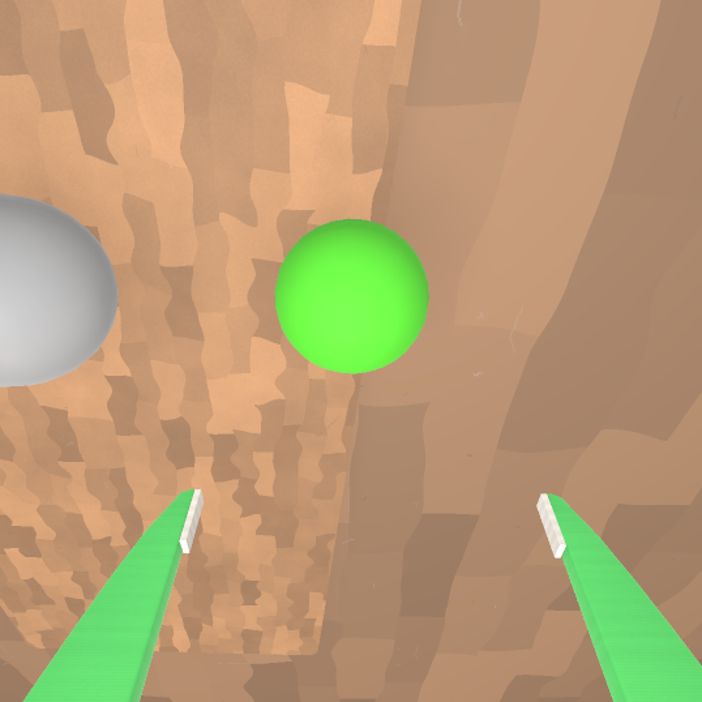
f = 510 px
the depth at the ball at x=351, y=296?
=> ~16.1 centimeters
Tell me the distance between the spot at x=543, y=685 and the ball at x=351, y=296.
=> ~55.1 centimeters
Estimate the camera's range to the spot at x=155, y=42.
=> ~16.2 centimeters
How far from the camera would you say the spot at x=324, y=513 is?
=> ~32.4 centimeters
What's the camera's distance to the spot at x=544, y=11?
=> ~16.1 centimeters
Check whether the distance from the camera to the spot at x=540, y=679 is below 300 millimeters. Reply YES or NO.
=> NO
